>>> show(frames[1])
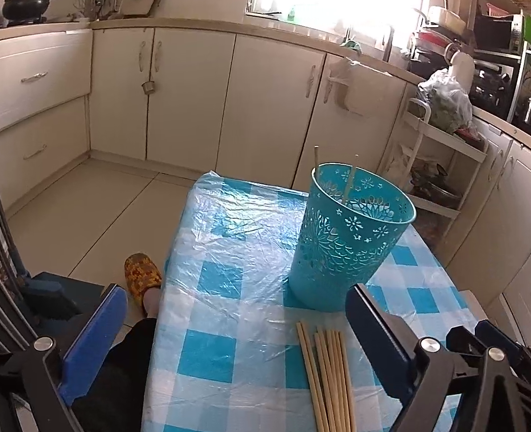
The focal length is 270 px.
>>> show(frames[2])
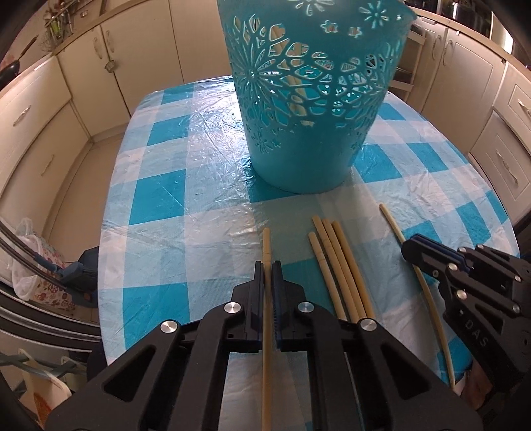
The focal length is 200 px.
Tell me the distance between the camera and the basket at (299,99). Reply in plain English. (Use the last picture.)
I'd say 96mm.
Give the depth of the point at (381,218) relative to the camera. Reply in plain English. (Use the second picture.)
It's 156mm away.
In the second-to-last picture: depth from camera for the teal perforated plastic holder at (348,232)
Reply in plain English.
Looks like 264mm.
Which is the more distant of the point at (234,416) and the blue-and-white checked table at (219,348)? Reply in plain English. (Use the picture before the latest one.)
The blue-and-white checked table at (219,348) sits farther back.
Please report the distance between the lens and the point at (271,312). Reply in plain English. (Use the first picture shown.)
It's roughly 324mm from the lens.
